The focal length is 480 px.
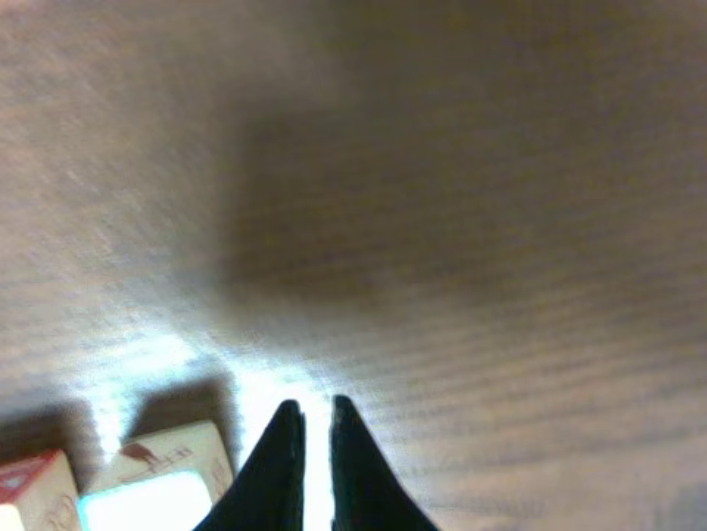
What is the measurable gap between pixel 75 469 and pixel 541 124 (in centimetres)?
17.4

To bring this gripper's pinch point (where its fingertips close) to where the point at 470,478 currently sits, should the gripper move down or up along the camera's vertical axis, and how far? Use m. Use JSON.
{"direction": "down", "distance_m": 0.032}

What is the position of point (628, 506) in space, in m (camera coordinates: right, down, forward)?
(0.087, 0.077, 0.161)

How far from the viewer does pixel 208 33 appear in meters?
0.132

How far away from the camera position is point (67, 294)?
0.131 m

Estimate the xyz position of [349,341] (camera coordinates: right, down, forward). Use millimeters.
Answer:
(-1, 23, 144)

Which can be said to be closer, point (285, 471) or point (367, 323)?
point (285, 471)

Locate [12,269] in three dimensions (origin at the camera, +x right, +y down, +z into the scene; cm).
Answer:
(-9.9, 0.1, 12.9)

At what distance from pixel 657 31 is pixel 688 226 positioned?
60 millimetres

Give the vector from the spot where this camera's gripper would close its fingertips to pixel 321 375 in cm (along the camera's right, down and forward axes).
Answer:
(0.0, -0.1, 4.9)

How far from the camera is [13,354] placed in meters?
0.130

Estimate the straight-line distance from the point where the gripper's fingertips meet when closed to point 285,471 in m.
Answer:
0.030

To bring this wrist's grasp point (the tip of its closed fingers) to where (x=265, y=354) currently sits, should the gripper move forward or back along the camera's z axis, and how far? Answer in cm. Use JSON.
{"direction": "forward", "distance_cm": 4.7}

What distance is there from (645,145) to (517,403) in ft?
0.289

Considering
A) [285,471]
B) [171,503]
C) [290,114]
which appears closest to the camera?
[285,471]

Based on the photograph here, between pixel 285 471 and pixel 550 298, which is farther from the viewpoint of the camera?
pixel 550 298

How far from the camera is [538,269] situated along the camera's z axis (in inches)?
5.96

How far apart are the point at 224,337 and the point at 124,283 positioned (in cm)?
3.3

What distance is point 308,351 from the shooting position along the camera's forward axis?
0.143 m

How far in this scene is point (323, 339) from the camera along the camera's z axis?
0.143m

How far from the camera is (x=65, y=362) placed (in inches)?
5.22

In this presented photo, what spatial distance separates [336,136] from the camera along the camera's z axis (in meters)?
0.140

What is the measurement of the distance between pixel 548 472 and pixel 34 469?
0.501 ft

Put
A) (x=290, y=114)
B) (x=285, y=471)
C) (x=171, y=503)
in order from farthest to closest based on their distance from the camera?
(x=290, y=114), (x=171, y=503), (x=285, y=471)

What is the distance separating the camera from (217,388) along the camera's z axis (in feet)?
0.458

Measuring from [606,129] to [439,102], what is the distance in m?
0.052
